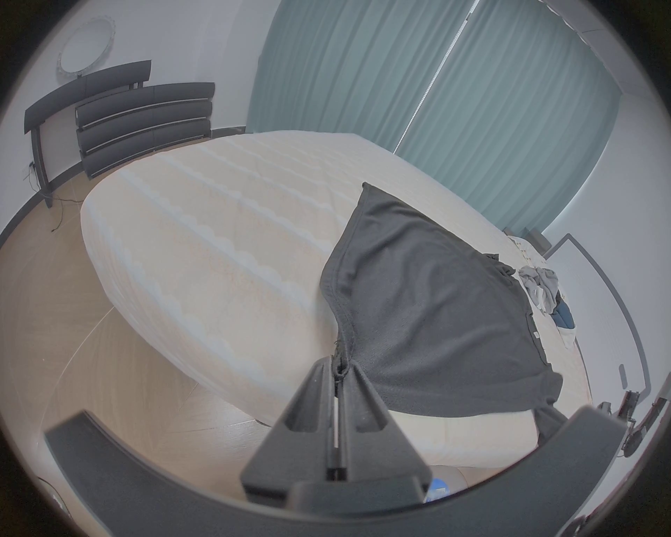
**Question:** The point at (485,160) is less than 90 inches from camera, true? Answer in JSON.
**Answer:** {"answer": true}

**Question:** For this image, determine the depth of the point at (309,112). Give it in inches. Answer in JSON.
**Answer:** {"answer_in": 56.8}

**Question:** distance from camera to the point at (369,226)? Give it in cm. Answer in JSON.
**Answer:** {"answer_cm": 26.1}

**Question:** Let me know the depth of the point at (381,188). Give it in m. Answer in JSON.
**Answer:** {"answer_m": 0.452}

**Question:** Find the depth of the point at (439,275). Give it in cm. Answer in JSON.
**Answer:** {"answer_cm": 24.4}

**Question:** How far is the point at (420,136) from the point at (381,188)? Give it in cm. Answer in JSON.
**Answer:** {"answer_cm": 134.1}

